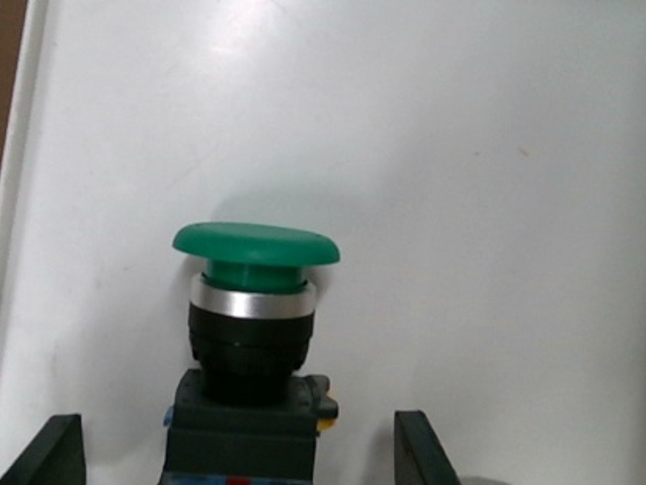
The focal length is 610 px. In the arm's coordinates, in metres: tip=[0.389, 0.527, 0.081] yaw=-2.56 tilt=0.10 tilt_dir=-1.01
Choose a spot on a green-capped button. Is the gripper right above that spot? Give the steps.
Green-capped button: at (249, 257)
Where the gripper would land: (239, 432)
Gap right in the image ≈ 0.005 m
Gap up in the image ≈ 0.051 m
Image right, in the arm's axes = (cos(yaw), sin(yaw)) = (cos(-2.56), sin(-2.56)) = (-0.836, -0.549)
Image up, in the arm's axes = (-sin(yaw), cos(yaw)) = (0.549, -0.836)
Move = gap right * image right + gap up * image up = 0.005 * (-0.836, -0.549) + 0.051 * (0.549, -0.836) = (0.024, -0.045) m
Goal = tip + move = (0.389, 0.527) + (0.024, -0.045) = (0.413, 0.482) m
Distance to move = sqrt(0.024^2 + (-0.045)^2) = 0.051 m
Lined up (within 0.02 m)? 0.051 >= 0.02, so no
